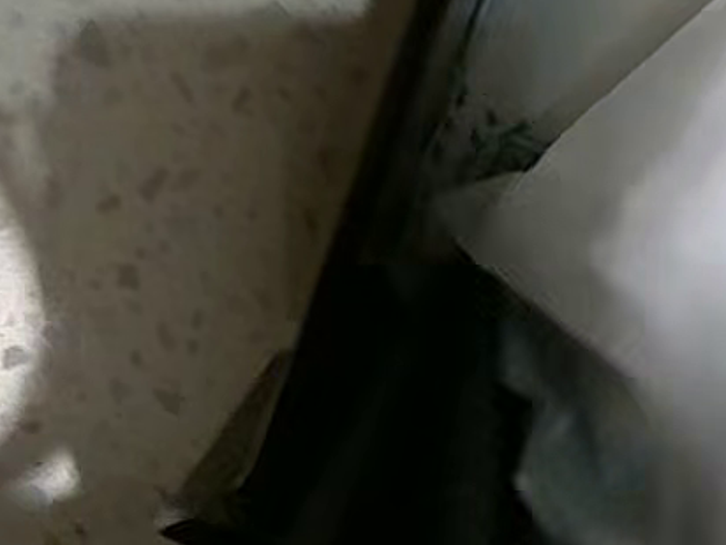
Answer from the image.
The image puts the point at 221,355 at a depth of 155 millimetres.
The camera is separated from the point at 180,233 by 152 millimetres.
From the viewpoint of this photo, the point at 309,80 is 144 millimetres away.
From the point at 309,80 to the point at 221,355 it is 38 millimetres.
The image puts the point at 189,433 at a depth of 159 millimetres.
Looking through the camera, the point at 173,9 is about 145 millimetres away.
